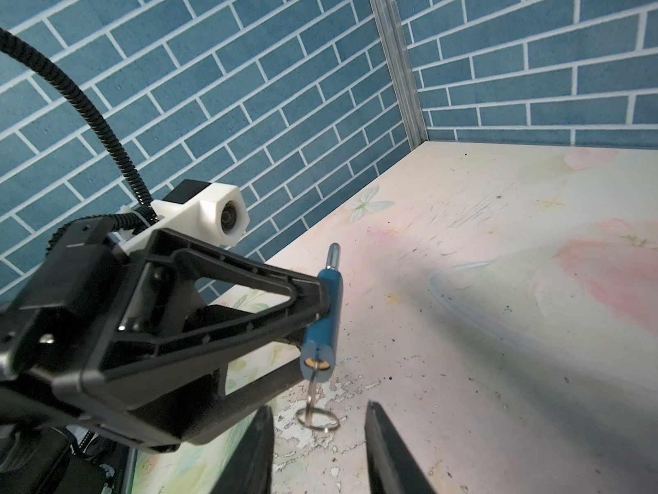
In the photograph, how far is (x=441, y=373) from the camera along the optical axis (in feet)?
0.846

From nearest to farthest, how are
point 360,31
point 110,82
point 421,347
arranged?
point 421,347, point 110,82, point 360,31

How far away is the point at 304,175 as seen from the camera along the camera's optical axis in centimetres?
62.1

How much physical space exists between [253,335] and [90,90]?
0.536 metres

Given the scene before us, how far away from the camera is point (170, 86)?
464 millimetres

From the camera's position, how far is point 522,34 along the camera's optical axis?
1.400 feet

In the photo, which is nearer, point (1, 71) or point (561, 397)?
point (561, 397)

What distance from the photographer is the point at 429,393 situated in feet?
0.818

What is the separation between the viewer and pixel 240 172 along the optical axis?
556 millimetres

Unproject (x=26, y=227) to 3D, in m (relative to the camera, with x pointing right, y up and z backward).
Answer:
(-0.498, 0.031, -0.432)

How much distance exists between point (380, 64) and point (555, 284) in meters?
0.541

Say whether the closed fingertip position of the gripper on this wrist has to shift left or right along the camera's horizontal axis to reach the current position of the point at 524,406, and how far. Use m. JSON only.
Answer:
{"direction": "right", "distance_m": 0.154}

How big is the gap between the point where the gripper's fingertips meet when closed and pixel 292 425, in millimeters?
224

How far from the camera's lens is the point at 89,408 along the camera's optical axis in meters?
0.086

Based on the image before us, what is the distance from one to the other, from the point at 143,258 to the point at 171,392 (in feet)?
0.188

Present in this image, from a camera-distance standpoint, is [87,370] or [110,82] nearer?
[87,370]

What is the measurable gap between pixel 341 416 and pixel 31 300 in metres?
0.253

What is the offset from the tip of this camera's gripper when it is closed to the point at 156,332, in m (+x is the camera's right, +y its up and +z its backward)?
(-0.057, 0.025, -0.005)

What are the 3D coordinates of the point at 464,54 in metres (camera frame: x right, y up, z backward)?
(0.235, 0.315, -0.514)

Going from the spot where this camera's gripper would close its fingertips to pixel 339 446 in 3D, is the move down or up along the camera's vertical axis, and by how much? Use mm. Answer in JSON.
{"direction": "down", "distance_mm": 115}

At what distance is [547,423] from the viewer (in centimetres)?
20.1

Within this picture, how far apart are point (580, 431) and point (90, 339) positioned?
0.285 m

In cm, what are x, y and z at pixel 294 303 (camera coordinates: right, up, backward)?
(-1.4, -2.2, -11.0)

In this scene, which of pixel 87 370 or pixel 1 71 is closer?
pixel 87 370

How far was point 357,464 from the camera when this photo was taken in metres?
0.229

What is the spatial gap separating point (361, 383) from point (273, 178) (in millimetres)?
434

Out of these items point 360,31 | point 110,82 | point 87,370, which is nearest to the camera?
point 87,370
